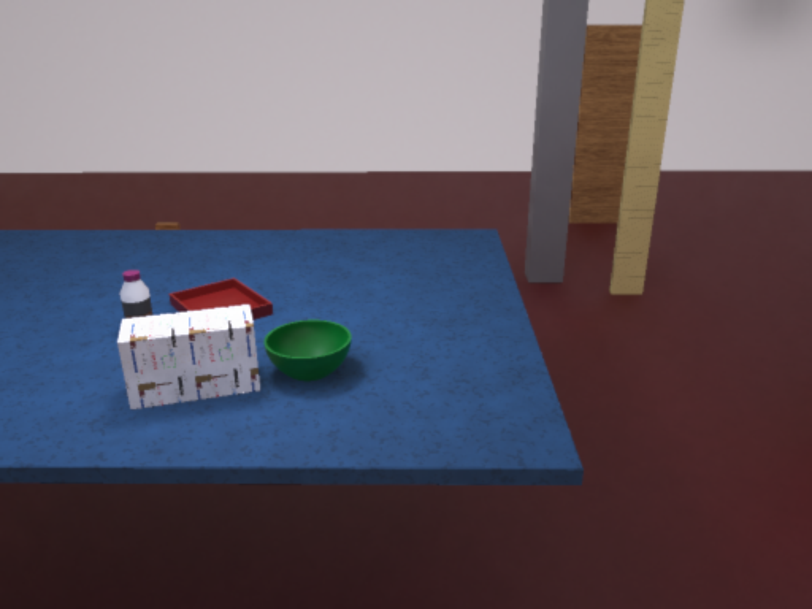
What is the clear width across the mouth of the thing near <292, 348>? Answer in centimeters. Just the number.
13.9
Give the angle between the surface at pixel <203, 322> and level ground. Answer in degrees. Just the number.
0
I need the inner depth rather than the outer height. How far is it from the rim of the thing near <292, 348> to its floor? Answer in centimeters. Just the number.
5.8
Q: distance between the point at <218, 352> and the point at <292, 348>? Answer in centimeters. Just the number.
16.9
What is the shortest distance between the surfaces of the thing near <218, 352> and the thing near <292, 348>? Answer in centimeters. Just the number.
1.6
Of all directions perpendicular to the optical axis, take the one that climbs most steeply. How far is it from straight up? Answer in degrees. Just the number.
24
